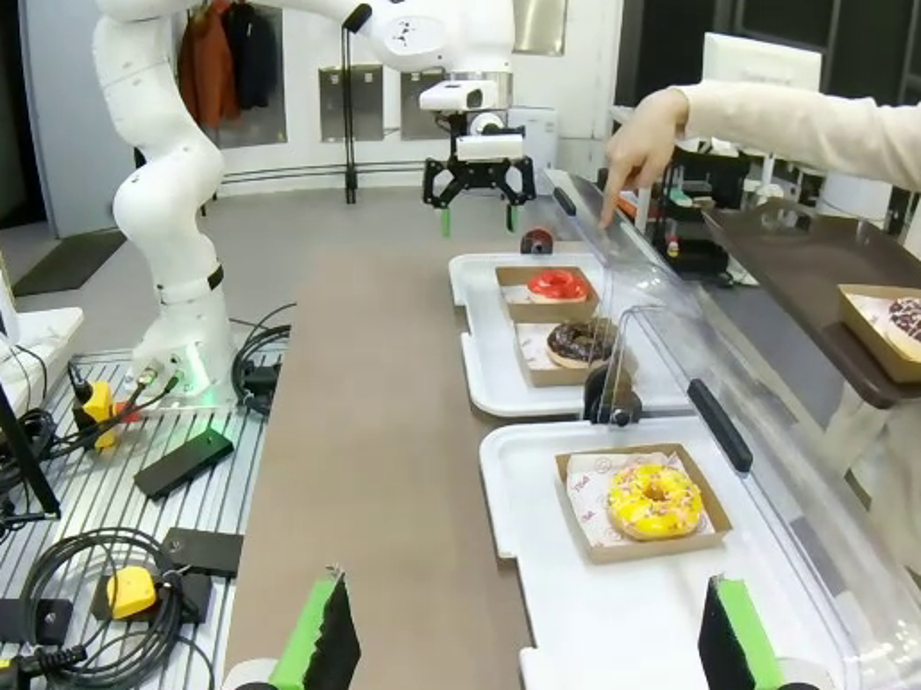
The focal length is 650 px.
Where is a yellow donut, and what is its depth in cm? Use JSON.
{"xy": [653, 497], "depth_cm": 61.5}
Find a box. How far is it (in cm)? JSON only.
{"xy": [601, 555], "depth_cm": 57.6}
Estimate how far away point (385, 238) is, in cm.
334.4
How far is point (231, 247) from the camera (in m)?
3.226
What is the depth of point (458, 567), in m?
0.577
